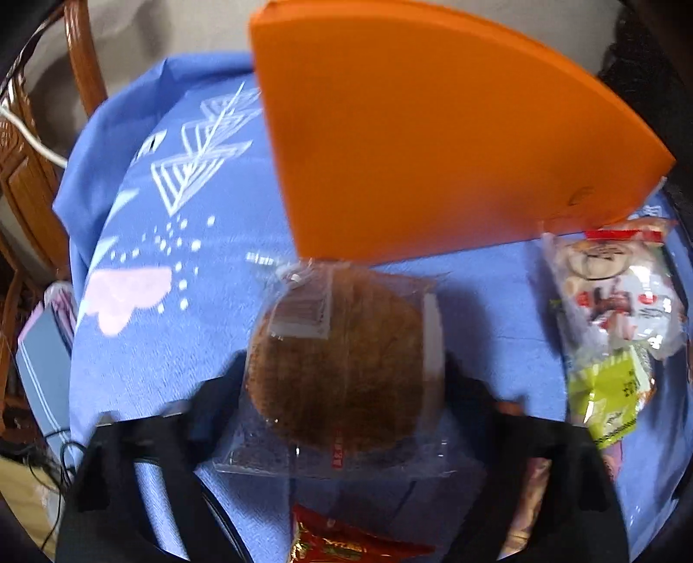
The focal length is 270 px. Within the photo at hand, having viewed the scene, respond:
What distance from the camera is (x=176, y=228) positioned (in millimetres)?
153

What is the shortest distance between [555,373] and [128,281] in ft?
0.888

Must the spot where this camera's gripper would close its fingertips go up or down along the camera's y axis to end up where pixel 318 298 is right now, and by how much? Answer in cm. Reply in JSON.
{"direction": "up", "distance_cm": 3.0}

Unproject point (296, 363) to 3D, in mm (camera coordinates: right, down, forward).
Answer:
(-16, 27, 90)

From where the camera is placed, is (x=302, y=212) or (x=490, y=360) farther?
(x=490, y=360)

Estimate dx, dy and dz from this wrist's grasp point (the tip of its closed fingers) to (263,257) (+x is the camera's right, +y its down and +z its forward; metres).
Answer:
(-0.043, -0.050, 0.011)

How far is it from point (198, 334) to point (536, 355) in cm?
18.3

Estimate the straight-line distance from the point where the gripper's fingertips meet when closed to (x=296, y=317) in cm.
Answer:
4.4

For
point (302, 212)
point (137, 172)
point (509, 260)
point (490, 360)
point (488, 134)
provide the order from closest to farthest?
point (488, 134)
point (302, 212)
point (490, 360)
point (509, 260)
point (137, 172)

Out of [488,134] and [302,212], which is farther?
[302,212]

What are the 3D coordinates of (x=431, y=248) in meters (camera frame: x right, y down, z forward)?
(0.046, -0.019, 0.133)

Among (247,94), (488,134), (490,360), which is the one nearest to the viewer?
(488,134)

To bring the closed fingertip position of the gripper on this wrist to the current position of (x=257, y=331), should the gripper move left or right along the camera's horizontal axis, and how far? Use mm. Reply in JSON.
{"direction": "left", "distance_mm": 33}

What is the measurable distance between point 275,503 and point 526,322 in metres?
0.159

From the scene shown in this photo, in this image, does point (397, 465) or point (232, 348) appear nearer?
point (397, 465)

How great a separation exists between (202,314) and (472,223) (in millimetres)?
145

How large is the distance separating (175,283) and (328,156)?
0.121 meters

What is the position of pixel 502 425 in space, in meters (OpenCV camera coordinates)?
(0.049, 0.043, 0.063)

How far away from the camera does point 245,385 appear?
0.291 ft

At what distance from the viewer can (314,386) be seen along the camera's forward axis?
87 millimetres

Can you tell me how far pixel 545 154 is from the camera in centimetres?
7.3

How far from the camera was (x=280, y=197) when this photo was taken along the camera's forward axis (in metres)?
0.161

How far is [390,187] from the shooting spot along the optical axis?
86mm

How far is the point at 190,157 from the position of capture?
187mm

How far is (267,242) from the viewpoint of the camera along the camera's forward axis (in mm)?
146

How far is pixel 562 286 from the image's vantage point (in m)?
0.100

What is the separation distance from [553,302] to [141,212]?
0.301m
